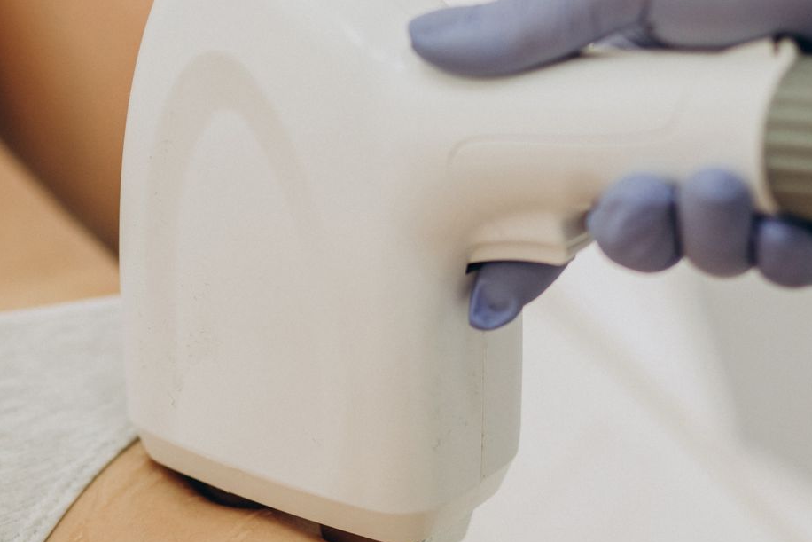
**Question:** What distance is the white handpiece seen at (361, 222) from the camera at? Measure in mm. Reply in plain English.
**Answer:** 430 millimeters from the camera.

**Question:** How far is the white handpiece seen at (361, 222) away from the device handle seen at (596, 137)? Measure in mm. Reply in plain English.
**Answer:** About 74 millimeters apart.

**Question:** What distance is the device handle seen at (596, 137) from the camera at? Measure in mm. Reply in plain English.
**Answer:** Its depth is about 385 millimeters.

